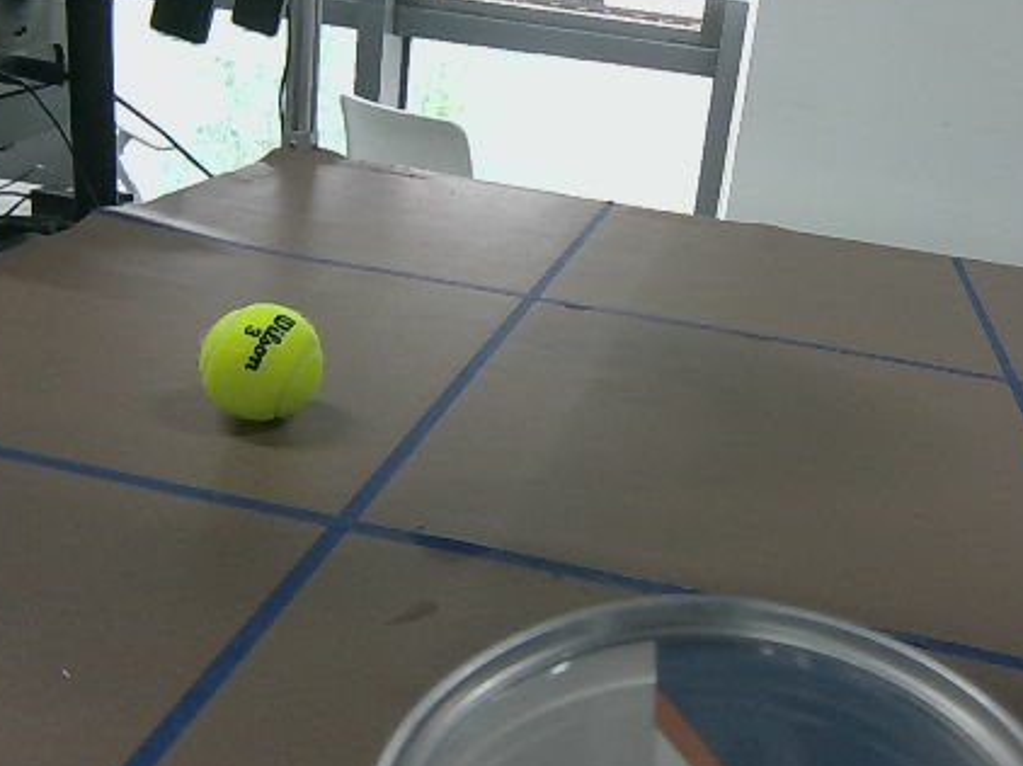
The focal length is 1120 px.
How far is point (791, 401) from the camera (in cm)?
80.2
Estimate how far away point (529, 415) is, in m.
0.721
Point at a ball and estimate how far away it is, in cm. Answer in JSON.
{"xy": [260, 359], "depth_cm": 63.4}
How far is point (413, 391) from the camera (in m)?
0.734
